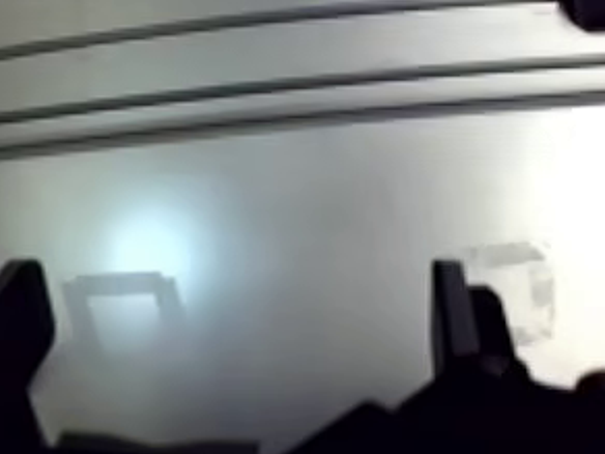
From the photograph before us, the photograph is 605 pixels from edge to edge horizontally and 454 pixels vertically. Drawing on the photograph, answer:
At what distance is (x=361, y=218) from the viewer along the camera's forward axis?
1.947ft

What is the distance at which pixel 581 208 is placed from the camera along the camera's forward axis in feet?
1.907

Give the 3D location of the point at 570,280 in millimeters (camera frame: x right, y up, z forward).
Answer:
(213, -44, 608)

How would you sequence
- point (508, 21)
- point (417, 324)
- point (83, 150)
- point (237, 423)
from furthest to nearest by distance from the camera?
point (237, 423), point (417, 324), point (83, 150), point (508, 21)

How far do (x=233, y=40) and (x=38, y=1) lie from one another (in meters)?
0.149

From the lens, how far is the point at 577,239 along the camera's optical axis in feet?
1.942

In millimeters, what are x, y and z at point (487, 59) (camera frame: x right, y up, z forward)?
(131, 119, 545)

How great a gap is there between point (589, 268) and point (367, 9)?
268mm

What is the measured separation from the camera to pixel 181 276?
622mm

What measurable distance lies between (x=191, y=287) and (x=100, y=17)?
0.721 feet

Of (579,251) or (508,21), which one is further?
(579,251)

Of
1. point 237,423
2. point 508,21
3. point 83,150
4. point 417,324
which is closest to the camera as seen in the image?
point 508,21

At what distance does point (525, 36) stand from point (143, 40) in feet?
0.893

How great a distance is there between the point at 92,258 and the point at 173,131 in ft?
0.406

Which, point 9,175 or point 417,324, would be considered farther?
point 417,324

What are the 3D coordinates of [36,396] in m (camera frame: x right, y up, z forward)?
(-0.244, -0.155, 0.685)

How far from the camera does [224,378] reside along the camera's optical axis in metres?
0.663

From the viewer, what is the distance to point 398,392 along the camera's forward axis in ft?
2.192

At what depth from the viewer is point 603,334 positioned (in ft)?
2.056

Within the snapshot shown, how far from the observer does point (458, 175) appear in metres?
0.575

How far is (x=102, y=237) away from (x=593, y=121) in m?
0.383

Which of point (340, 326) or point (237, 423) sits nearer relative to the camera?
point (340, 326)

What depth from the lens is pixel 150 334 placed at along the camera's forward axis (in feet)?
2.125
